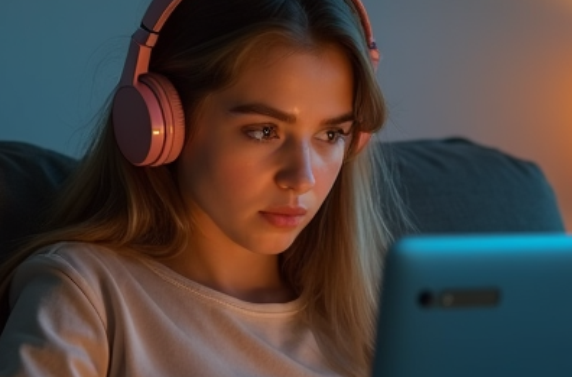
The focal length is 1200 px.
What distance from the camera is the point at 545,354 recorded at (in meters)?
0.80

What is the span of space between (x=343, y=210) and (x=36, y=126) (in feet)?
2.22

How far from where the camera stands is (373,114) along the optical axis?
4.65ft

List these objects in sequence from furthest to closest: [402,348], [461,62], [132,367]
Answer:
[461,62], [132,367], [402,348]

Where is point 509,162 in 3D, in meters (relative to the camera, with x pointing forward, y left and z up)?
(1.95, -0.36, 0.04)

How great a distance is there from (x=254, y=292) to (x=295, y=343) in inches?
4.0

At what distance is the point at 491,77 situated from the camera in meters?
2.65

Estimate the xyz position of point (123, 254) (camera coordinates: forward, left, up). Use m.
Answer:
(1.39, 0.19, -0.08)

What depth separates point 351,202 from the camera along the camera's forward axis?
5.11 ft

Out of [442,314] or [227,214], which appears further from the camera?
[227,214]

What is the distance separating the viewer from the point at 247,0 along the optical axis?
1.37 metres

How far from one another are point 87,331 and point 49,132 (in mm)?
839

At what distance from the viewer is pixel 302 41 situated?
1374mm

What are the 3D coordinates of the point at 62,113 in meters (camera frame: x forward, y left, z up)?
(2.03, 0.37, 0.12)

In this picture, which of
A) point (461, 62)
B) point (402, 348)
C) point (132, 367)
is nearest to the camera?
point (402, 348)

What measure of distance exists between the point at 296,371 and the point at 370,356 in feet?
0.47

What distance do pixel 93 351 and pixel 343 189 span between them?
1.46ft

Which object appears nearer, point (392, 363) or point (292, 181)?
point (392, 363)

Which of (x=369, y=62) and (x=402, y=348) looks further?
(x=369, y=62)

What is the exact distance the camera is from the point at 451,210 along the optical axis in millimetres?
1777

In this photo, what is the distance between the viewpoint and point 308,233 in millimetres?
1577

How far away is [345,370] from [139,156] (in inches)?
13.9

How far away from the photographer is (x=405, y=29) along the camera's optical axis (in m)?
2.51
